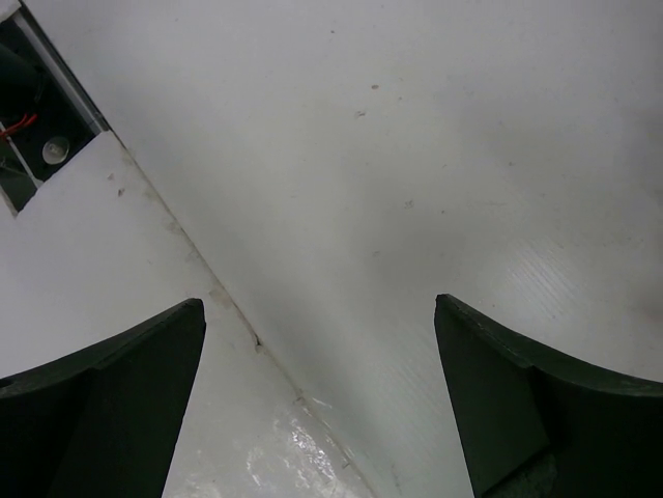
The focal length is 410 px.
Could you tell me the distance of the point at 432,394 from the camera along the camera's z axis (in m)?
0.292

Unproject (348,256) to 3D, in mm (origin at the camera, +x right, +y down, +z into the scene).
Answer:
(12, 4, 323)

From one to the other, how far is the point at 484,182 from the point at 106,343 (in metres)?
0.283

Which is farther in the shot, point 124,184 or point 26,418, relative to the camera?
point 124,184

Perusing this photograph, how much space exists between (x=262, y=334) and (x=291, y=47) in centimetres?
25.6

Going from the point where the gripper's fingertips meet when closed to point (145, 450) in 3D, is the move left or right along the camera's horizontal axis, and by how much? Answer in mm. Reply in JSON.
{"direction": "left", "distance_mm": 42}

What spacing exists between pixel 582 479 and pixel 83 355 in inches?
4.02

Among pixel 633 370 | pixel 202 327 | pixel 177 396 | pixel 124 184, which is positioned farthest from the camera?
pixel 124 184

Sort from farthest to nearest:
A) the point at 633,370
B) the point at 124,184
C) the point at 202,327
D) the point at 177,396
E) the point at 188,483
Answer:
1. the point at 124,184
2. the point at 188,483
3. the point at 633,370
4. the point at 202,327
5. the point at 177,396

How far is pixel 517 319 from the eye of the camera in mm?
290

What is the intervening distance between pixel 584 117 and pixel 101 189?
1.372 ft

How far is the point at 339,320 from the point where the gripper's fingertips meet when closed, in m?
0.170

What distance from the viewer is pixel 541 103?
31.4cm

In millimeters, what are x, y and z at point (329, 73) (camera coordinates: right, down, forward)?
(-3, -156, 357)

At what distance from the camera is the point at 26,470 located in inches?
2.53

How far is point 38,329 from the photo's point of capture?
36.8 cm

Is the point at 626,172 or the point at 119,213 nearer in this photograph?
the point at 626,172

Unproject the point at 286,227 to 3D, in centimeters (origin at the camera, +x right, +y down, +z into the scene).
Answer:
(-3.9, -2.0, 33.9)

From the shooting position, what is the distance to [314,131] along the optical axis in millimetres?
350

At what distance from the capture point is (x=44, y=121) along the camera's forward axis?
0.409 m

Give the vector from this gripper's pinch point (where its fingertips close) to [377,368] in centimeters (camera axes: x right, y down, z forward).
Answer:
(3.8, 6.7, 15.4)

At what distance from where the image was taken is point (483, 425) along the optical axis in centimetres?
10.1

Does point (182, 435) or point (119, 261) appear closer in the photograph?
point (182, 435)

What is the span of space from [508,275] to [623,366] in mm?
93

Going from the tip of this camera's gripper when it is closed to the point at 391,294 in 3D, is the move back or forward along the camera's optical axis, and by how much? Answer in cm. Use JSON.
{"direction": "forward", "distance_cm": 16.2}

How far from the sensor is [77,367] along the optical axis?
0.277ft

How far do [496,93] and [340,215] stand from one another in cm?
15.7
